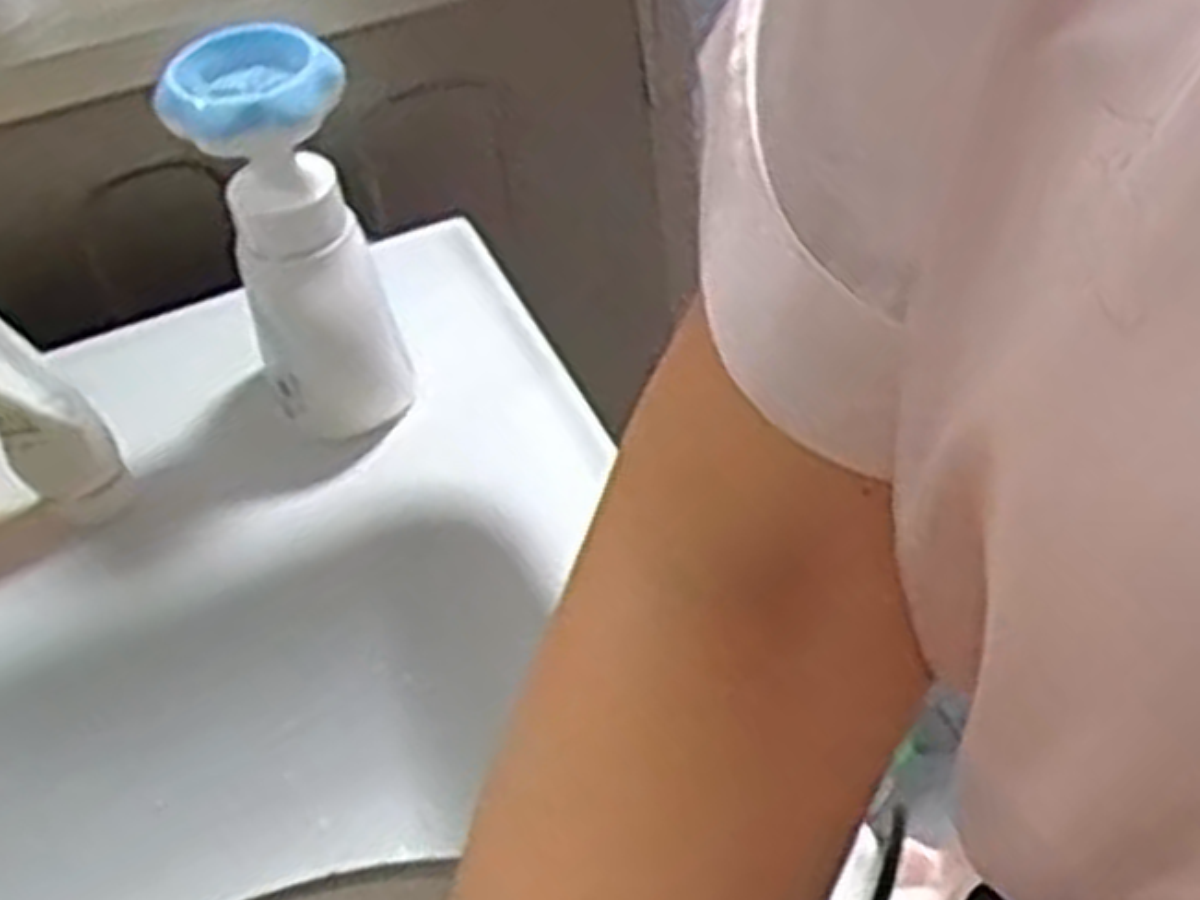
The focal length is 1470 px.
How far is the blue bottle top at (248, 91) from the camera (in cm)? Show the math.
Opposite edges: (153, 91), (343, 91)
Physical size ≈ 7.7 cm
Apparent size = 343 - 153 = 190 px
Distance from the camera = focal length · physical size / apparent size = 1470 · 7.7 / 190 = 59.6 cm
